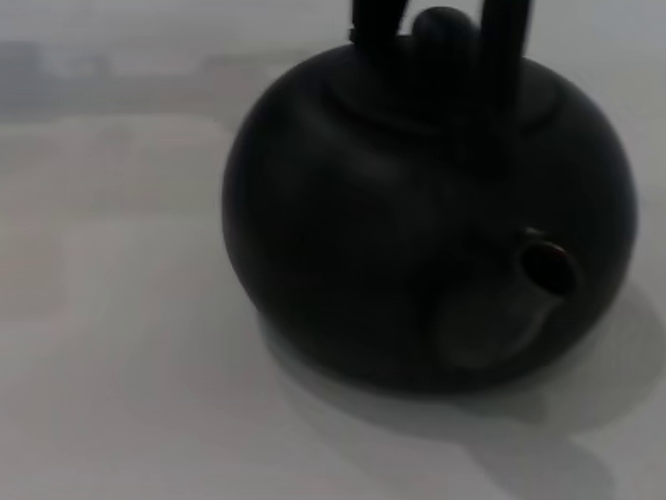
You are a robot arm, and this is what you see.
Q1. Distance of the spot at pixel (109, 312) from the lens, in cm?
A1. 34.5 centimetres.

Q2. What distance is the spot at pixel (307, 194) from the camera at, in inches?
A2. 11.2 inches.

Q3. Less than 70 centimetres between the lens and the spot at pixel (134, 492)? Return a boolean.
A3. True

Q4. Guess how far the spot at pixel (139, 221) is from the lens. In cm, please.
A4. 39.4 centimetres.

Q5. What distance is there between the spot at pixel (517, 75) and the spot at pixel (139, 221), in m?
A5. 0.181 metres.

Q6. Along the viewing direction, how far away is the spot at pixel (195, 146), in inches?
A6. 17.6 inches.

